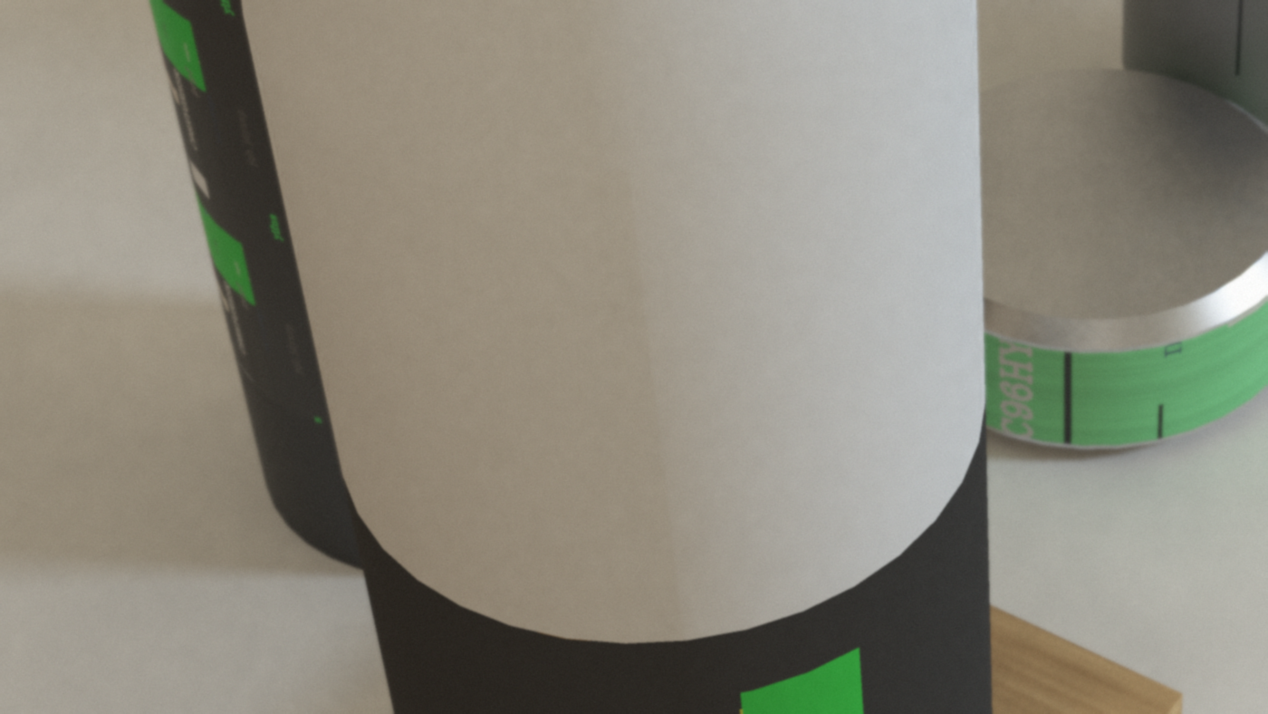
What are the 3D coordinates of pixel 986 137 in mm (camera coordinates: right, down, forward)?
(72, -45, 659)

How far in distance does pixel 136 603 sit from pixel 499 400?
26.8cm

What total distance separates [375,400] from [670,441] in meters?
0.04

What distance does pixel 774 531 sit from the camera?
0.40m

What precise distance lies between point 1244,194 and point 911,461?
0.25 meters

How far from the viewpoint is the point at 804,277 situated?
1.219 ft

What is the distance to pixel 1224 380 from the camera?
0.63m

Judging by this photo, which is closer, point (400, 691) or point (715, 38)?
point (715, 38)

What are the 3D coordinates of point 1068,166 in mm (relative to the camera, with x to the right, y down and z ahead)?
(87, -38, 650)

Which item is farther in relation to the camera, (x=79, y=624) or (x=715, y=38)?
(x=79, y=624)

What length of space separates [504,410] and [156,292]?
1.085 ft

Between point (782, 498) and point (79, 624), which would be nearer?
point (782, 498)

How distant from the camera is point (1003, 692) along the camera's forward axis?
55.5 cm

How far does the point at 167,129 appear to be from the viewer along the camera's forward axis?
29.19 inches

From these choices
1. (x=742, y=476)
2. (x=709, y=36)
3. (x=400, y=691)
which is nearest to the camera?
(x=709, y=36)

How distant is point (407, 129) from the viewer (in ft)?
1.18

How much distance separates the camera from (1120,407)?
2.056 feet

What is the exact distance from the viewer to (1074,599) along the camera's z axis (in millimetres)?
612

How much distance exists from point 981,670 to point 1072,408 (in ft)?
0.59

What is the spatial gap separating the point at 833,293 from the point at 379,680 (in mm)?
257

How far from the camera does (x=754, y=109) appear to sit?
354 millimetres

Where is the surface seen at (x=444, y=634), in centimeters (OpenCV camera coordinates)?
(-2.5, 3.6, 42.2)

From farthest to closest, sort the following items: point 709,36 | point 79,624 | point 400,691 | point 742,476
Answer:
point 79,624 → point 400,691 → point 742,476 → point 709,36
